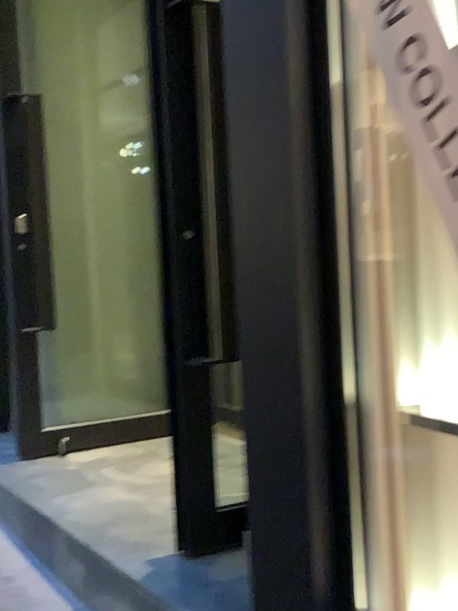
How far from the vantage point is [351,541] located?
2000 millimetres

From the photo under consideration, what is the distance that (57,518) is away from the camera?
3110 millimetres

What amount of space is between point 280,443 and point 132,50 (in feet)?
9.71

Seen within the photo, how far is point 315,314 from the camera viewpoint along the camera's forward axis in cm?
188

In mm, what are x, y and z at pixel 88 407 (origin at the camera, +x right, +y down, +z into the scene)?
(-645, 466, 4372)

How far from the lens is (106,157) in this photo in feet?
14.2

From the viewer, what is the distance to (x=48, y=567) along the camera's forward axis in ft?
10.2

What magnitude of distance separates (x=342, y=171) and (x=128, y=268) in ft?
8.54

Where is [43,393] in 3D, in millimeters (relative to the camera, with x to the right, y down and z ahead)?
(-839, 400, 4314)

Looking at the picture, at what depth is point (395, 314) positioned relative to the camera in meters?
1.82

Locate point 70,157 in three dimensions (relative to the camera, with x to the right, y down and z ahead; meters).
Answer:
(-0.72, -0.67, 4.28)

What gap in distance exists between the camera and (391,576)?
6.34 feet

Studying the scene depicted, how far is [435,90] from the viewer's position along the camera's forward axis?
1.58m

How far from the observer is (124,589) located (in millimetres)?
2619
